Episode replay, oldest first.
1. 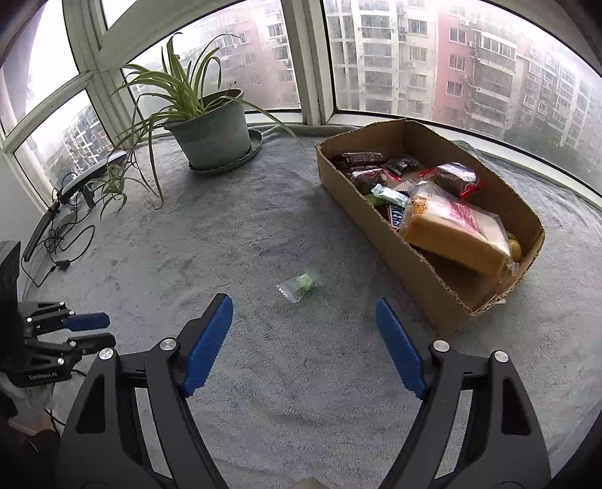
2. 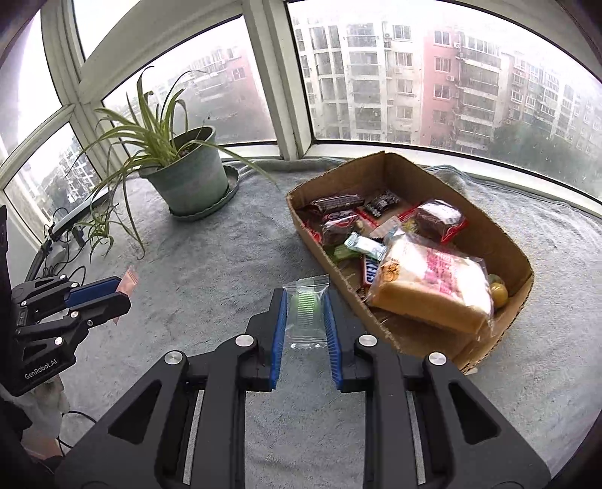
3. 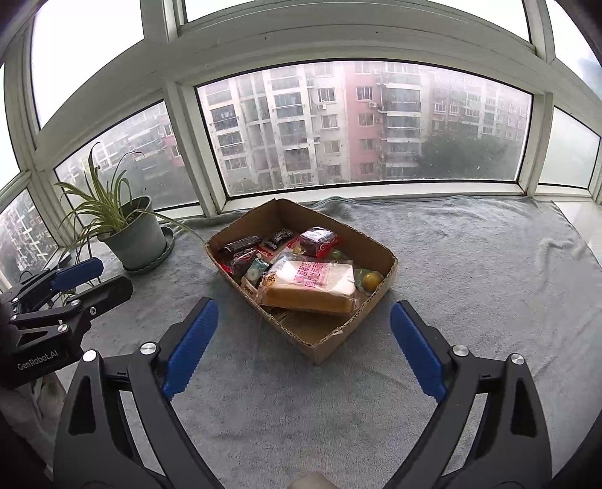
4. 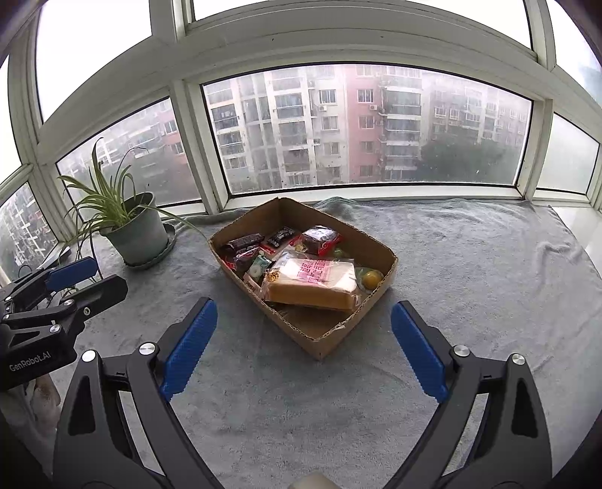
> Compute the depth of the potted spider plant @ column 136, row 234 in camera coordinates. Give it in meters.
0.37 m.
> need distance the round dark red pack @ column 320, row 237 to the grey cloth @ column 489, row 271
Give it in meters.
~0.31 m
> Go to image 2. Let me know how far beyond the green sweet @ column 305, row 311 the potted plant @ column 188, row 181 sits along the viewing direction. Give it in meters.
The potted plant @ column 188, row 181 sits 0.20 m further back.
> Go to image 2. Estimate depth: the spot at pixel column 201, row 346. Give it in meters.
Maybe 0.22 m.
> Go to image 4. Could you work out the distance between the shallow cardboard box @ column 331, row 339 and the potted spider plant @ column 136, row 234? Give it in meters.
Somewhere around 0.40 m.
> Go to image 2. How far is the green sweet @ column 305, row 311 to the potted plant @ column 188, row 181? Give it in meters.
Looks like 0.30 m.
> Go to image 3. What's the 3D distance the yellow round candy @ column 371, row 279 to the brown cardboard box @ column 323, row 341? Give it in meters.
approx 0.12 m
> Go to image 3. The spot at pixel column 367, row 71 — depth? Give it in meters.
Approximately 0.35 m.
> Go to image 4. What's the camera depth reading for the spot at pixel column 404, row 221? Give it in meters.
Around 0.44 m.
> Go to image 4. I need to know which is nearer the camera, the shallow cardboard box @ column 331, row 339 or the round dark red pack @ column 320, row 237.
Closer: the shallow cardboard box
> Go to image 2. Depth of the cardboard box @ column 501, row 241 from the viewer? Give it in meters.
It's about 0.18 m away.
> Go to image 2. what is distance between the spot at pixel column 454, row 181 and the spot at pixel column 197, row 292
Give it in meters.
It's about 0.42 m.
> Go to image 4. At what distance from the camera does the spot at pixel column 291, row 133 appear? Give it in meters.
It's 0.45 m away.
